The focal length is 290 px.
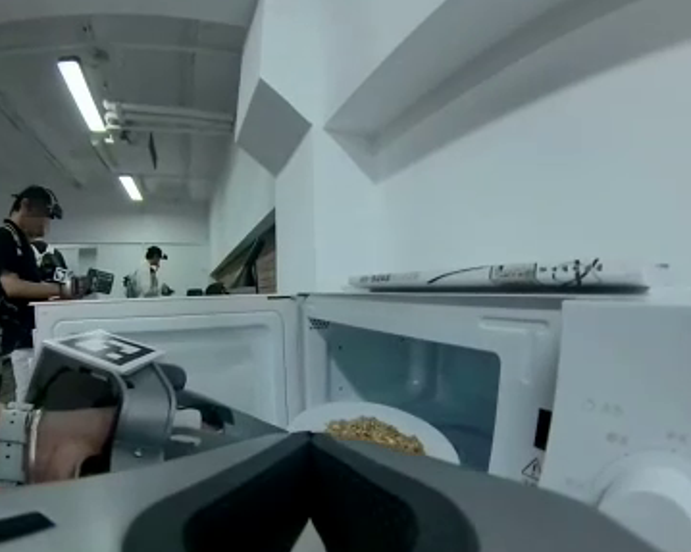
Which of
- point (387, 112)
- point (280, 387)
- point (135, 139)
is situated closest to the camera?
point (280, 387)

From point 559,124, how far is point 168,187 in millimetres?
5481

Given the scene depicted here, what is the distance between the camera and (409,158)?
723 mm

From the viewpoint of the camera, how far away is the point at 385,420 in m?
0.261

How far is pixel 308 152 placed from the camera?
0.800 m

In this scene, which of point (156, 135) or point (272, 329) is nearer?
point (272, 329)

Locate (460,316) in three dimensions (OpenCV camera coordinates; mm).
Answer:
(73, 25, 178)

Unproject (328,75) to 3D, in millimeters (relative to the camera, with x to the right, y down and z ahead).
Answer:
(-41, -576, 753)

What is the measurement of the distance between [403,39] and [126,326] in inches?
25.89

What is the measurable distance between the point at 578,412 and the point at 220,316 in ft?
1.171

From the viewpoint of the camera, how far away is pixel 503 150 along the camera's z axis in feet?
1.619

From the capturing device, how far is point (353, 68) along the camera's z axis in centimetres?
63.5

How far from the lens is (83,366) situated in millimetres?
130

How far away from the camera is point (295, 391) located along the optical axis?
1.270 ft

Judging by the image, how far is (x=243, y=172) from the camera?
7.077ft

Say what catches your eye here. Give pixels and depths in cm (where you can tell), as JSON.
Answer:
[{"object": "control dial", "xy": [651, 504]}, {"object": "plate", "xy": [368, 431], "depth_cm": 24.8}]

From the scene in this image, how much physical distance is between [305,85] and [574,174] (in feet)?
2.389

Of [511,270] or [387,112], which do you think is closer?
[511,270]
